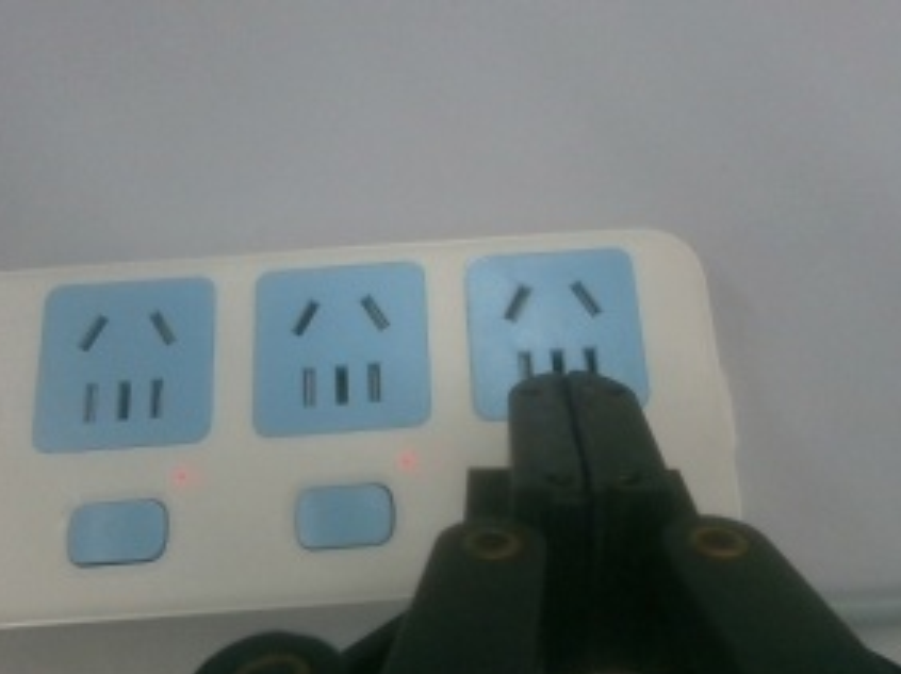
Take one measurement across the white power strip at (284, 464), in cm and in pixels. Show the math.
Physical size: about 6.8 cm
Edges: (270, 256), (294, 604)
Size in the image = sqrt((294 - 270)^2 + (604 - 256)^2) = 349 px
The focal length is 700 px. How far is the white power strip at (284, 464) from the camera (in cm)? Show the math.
Depth = focal length * physical size / size in the image = 700 * 6.8 / 349 = 13.6 cm
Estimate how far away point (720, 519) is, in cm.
7.7
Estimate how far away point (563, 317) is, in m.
0.138
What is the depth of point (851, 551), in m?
0.157
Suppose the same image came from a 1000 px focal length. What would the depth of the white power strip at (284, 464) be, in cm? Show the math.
Depth = focal length * physical size / size in the image = 1000 * 6.8 / 349 = 19.5 cm
